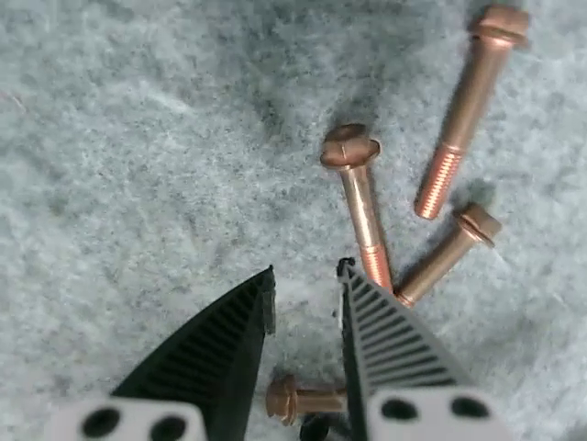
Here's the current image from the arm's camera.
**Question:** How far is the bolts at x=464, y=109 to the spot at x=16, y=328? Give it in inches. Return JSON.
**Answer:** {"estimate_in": 7.2}

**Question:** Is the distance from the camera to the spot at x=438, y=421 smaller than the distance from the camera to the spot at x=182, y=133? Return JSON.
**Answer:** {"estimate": true}

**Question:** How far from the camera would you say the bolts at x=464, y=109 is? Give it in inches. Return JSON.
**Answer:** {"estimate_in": 5.7}

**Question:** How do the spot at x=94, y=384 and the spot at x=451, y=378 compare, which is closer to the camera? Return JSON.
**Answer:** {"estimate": "spot at x=451, y=378"}

